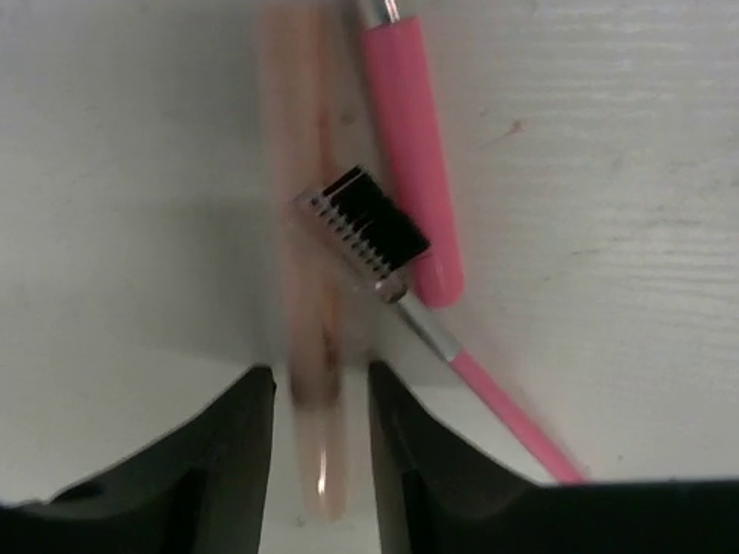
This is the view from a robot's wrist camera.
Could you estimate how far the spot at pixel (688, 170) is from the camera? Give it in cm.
12

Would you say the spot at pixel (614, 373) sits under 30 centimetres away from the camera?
yes

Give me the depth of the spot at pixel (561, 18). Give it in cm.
11

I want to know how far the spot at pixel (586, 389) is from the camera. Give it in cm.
14

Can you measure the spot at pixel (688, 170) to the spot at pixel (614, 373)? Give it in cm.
5

